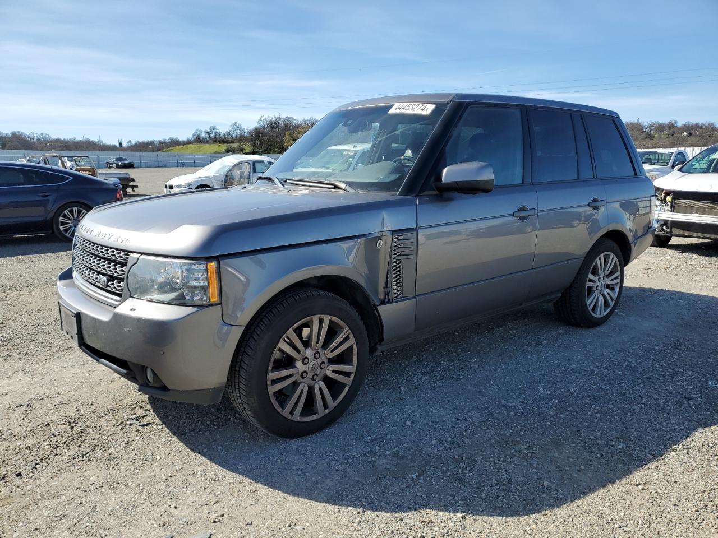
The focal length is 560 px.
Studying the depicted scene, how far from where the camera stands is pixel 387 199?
346 cm

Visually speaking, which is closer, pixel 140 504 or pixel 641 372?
pixel 140 504

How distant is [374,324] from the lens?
354 centimetres

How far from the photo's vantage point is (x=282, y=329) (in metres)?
2.97

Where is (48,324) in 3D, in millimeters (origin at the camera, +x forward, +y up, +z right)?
(5316, -523, -2939)

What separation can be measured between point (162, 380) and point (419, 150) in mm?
2156

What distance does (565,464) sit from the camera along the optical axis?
9.83 ft

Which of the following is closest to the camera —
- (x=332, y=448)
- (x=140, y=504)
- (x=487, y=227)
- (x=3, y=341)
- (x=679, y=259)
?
(x=140, y=504)

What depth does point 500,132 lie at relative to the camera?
4254 mm

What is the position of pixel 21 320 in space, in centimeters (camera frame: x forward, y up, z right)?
(543, -50, -327)

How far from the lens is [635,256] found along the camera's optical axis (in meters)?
5.73

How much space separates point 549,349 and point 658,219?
5.95 metres

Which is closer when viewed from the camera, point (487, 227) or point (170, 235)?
point (170, 235)

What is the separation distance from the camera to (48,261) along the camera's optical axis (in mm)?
8523

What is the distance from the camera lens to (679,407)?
3.68 m

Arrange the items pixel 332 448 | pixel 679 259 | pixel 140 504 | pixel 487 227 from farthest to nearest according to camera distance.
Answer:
pixel 679 259, pixel 487 227, pixel 332 448, pixel 140 504

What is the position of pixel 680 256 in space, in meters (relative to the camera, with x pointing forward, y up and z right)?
(9.07, 0.19, 5.20)

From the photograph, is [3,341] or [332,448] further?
[3,341]

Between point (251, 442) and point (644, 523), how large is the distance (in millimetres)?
2028

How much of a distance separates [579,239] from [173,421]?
3522 millimetres

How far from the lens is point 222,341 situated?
9.19 feet

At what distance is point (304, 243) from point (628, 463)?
211 centimetres

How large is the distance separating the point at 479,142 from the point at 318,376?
208 centimetres
